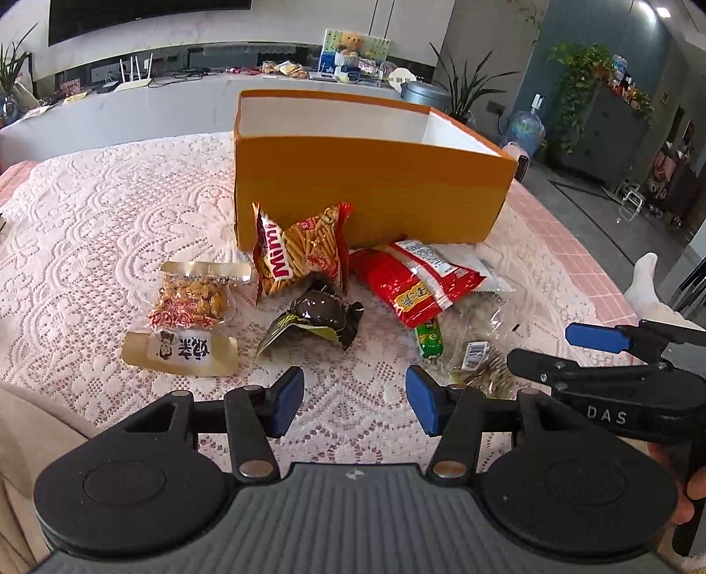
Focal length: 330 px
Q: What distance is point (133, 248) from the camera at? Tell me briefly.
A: The camera is separated from point (133, 248) by 28.3 cm.
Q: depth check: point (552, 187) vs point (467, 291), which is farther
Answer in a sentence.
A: Between point (552, 187) and point (467, 291), the one lying at greater depth is point (552, 187).
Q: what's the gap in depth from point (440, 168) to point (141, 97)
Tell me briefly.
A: The range offset of point (141, 97) beyond point (440, 168) is 87.4 cm.
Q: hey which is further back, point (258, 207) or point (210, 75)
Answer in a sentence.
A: In terms of distance to the camera, between point (258, 207) and point (210, 75) the larger belongs to point (210, 75).
